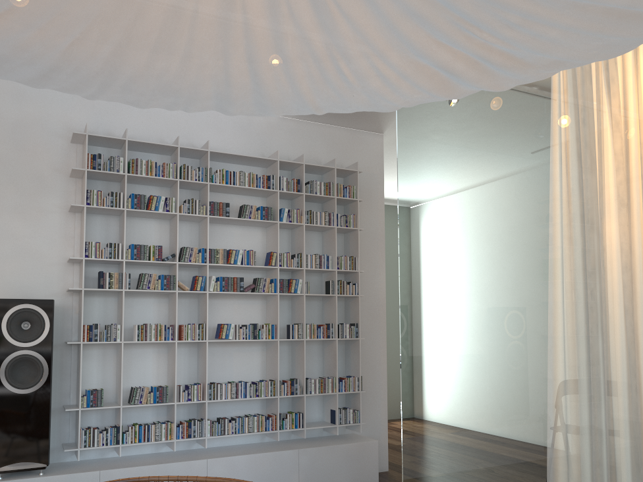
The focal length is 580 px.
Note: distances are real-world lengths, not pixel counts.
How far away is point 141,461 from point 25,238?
1.57 m

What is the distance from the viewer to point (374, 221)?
4849 mm

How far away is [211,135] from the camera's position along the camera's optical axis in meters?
4.30

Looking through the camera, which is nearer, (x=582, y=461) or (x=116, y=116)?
(x=582, y=461)

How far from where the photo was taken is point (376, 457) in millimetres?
4157

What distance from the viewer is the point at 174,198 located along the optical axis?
3.90m

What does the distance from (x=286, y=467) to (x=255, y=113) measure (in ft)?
11.0

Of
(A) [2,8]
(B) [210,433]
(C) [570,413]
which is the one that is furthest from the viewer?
(B) [210,433]

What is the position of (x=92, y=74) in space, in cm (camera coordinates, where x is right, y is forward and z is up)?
(-28, 72, 20)

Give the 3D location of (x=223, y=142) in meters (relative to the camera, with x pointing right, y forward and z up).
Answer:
(-0.72, 4.34, 0.72)

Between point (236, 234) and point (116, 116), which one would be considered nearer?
point (116, 116)

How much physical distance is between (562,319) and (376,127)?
3504mm

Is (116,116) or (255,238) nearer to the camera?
(116,116)

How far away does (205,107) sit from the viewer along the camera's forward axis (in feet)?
2.90

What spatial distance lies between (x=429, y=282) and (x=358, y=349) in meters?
2.44

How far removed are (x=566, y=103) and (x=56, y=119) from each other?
3293 millimetres

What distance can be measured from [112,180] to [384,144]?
2427 millimetres

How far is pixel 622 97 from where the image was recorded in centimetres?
143

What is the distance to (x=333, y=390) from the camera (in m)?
4.24

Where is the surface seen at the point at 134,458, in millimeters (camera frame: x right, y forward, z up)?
(-1200, 3632, -1391)

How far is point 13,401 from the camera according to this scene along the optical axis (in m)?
3.19

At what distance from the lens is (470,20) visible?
583mm

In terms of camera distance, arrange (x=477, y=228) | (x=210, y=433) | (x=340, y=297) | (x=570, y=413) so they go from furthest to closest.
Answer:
(x=340, y=297), (x=210, y=433), (x=477, y=228), (x=570, y=413)
